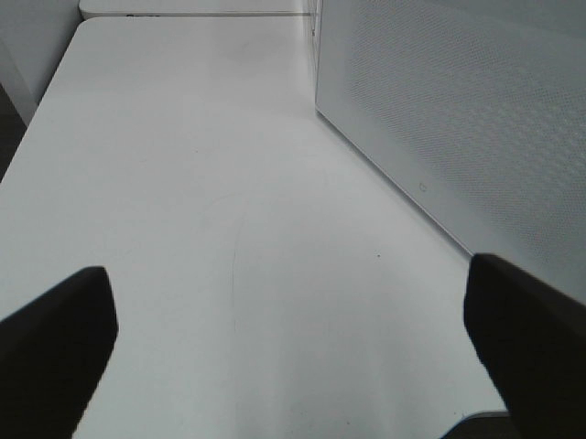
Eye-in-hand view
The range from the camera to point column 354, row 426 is 32 cm.
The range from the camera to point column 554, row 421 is 9 cm.
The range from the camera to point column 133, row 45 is 64 cm.
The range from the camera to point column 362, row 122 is 46 cm.
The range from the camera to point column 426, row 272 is 40 cm.
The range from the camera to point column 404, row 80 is 38 cm.
